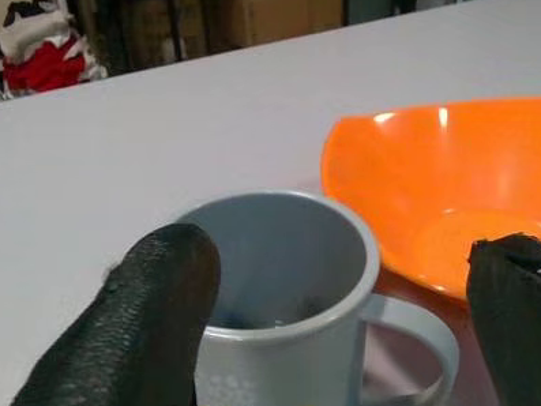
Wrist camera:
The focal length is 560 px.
(1) Next: point (404, 195) or point (191, 266), which is closer to the camera?
Solution: Point (191, 266).
(2) How far back from the lens is point (487, 222)?
Solution: 12.5 inches.
(3) Point (173, 277) or point (59, 260): which one is nearer the camera?
Solution: Point (173, 277).
(4) how far behind point (192, 346), depth-wise, is point (64, 198)?
Solution: 12.2 inches.
